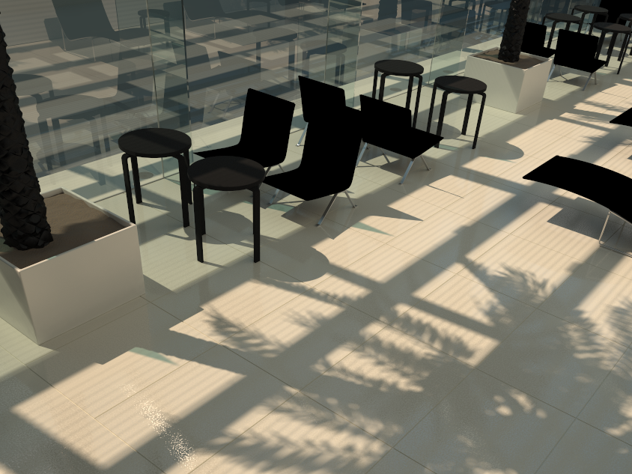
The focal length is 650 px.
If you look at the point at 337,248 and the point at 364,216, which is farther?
the point at 364,216

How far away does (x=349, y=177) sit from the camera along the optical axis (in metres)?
7.08

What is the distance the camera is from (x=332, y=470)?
3.94 m

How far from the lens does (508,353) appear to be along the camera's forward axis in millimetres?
5104

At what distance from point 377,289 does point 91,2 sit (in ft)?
12.0

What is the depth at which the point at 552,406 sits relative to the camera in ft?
15.0

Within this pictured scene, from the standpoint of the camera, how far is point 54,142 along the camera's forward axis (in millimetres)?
6472

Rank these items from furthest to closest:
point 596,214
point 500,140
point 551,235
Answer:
point 500,140 > point 596,214 > point 551,235

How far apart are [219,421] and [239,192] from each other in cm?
362

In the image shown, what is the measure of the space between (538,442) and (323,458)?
148 centimetres

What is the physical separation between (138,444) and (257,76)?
537cm

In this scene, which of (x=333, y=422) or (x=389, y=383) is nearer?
(x=333, y=422)

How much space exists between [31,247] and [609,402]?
14.5 feet

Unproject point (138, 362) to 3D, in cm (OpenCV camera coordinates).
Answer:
(-131, 92, 479)

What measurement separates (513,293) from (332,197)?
212 cm

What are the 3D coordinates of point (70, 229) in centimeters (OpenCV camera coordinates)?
(-192, -5, 523)

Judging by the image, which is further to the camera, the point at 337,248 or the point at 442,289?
the point at 337,248

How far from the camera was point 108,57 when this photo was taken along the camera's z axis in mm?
6662

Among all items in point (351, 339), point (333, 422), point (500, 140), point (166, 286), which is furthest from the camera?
point (500, 140)

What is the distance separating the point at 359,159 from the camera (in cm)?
828

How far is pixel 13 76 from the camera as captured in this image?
6.00 metres

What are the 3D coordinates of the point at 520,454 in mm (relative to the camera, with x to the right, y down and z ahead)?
(1362, 1433, 4133)

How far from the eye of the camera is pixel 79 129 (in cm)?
664
